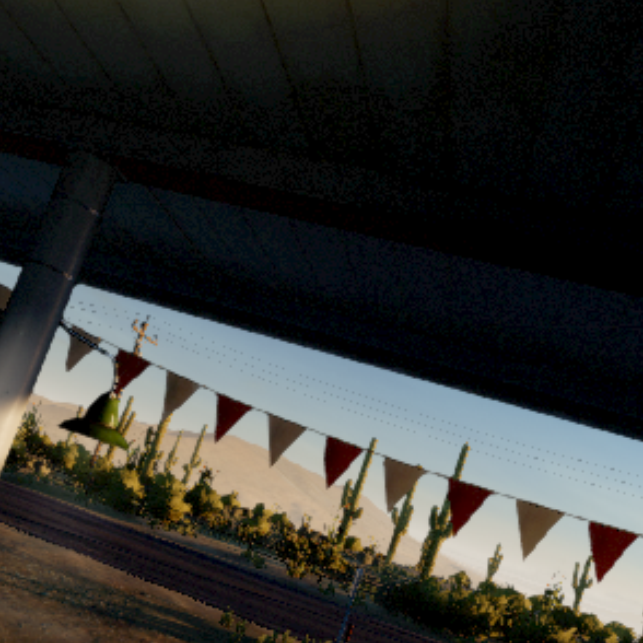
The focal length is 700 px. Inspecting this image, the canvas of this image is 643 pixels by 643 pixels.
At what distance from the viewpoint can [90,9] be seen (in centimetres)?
303

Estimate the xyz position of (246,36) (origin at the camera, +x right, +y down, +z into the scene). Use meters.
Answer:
(-0.30, -1.06, 2.86)

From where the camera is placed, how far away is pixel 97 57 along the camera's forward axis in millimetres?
3362

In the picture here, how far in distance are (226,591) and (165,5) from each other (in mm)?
14771

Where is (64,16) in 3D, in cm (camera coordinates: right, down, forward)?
(-110, -126, 314)

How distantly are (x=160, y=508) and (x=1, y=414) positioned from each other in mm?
24270

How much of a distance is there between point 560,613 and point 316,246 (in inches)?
1971

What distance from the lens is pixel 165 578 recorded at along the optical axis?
14.5 metres

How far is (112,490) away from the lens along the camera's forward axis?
26.9 meters

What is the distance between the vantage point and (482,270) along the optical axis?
414cm

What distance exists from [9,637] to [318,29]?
7.89m

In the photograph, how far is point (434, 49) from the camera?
259cm

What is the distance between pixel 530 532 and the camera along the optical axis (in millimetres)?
4950

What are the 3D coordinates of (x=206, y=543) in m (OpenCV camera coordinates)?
(-4.36, 8.49, 25.33)

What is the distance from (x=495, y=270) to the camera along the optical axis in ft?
13.4

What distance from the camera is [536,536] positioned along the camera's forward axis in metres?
4.93
